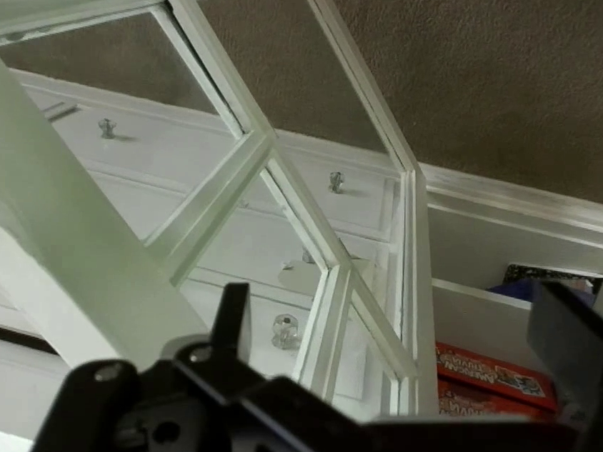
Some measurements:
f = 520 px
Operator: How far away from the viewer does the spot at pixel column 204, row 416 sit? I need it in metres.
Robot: 0.112 m
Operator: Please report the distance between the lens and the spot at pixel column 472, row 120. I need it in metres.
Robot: 1.099 m
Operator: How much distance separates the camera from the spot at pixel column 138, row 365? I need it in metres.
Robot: 0.198 m
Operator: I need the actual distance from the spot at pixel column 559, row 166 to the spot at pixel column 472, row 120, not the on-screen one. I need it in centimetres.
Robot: 21.0 cm
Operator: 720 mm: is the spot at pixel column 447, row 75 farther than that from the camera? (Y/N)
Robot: Y
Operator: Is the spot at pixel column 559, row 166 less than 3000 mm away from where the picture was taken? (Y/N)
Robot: Y
